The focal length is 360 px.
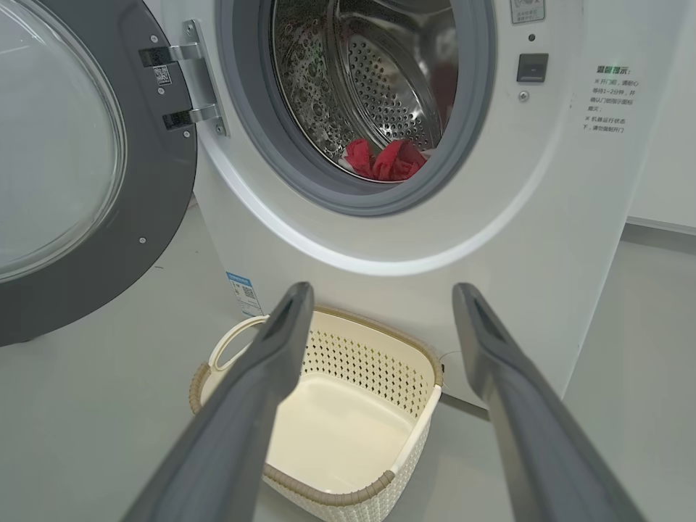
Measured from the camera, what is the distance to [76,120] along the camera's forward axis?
390 millimetres

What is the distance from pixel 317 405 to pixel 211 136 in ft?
1.421

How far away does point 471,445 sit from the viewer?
475 mm

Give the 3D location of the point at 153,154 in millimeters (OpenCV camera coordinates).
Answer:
(-235, -129, 448)

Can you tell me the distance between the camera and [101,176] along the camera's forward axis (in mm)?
414

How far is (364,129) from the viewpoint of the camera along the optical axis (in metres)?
0.767

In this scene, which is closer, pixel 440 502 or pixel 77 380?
pixel 440 502

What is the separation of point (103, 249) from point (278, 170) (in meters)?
0.232

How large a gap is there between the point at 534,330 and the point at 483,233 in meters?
0.129

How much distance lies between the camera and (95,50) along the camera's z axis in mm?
386

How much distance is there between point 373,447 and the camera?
19.09 inches

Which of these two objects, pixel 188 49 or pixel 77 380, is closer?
pixel 188 49

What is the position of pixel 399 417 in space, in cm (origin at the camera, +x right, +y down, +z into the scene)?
(7.9, 24.0, 52.1)

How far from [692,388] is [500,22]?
0.606 metres

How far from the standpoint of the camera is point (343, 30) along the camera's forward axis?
2.404 ft

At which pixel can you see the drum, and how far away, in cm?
(376,80), 73.5 cm

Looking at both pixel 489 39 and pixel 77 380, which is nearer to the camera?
pixel 489 39

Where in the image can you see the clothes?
[387, 160]

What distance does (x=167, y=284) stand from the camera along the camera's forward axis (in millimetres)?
932
